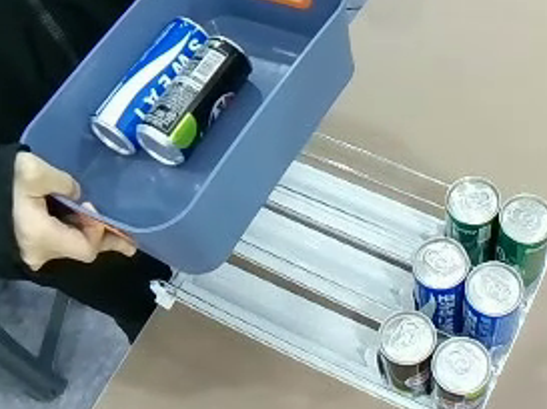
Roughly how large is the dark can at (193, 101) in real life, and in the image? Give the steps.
Physical span: about 12.4 cm
Edge pixels: (151, 155), (238, 46)
Apparent span = sqrt((238 - 151)^2 + (155 - 46)^2) = 139 px
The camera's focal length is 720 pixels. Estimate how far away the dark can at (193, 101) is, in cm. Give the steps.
Depth = focal length * physical span / apparent span = 720 * 12.4 / 139 = 64.2 cm
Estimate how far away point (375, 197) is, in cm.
83.4
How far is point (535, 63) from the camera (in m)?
0.920
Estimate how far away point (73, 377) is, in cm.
169.9
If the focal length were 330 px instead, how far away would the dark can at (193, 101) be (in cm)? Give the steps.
Depth = focal length * physical span / apparent span = 330 * 12.4 / 139 = 29.4 cm
